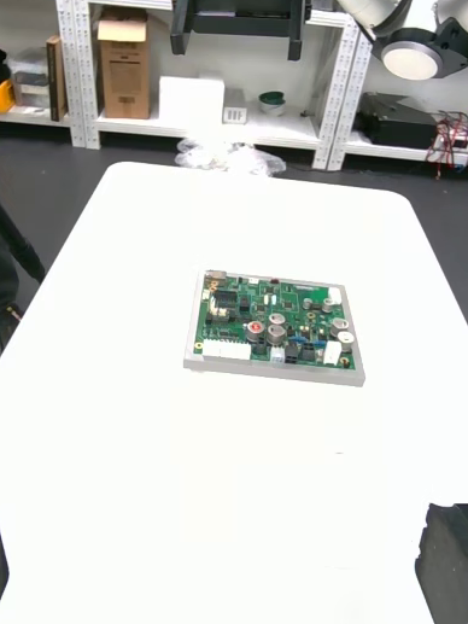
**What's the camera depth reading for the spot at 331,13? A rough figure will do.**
roughly 2.38 metres

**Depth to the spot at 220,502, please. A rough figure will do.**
roughly 0.55 metres

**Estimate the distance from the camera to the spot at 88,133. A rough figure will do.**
roughly 2.67 metres

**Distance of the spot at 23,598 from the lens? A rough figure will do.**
roughly 0.45 metres

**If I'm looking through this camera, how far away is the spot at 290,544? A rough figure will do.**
roughly 0.52 metres

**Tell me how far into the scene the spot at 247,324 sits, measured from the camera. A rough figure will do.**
roughly 0.56 metres

